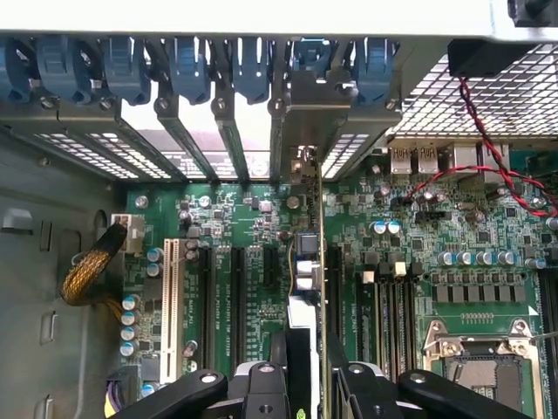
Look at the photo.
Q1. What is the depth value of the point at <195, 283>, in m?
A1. About 0.221 meters

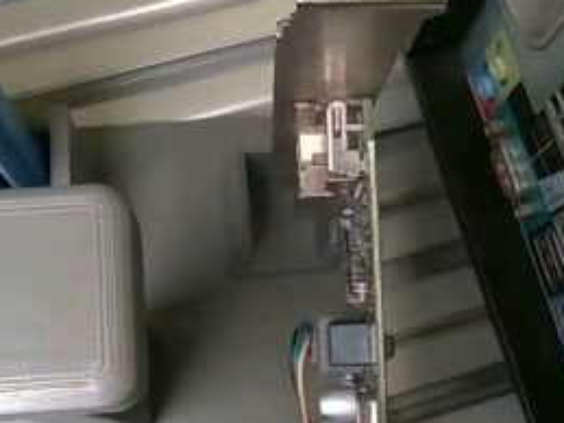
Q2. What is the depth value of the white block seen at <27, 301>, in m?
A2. About 0.105 meters

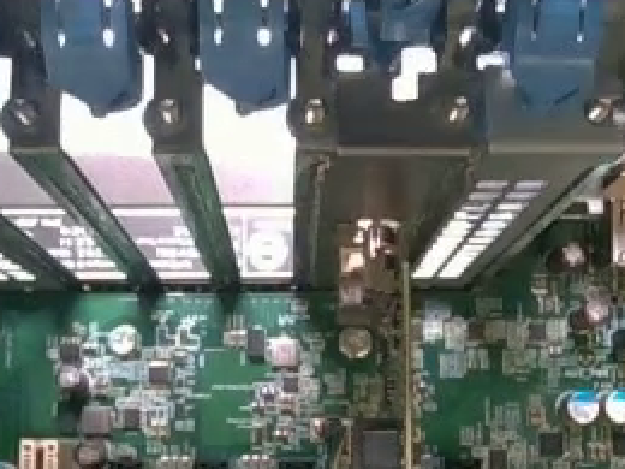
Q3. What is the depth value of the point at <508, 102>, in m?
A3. About 0.137 meters

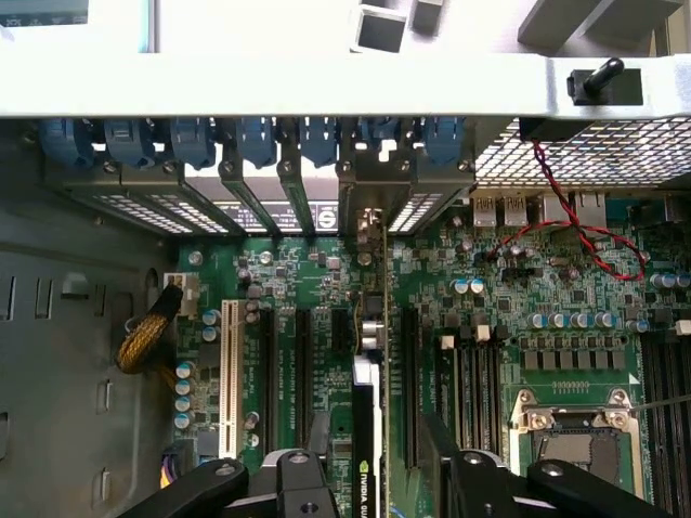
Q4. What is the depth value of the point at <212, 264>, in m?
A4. About 0.253 meters

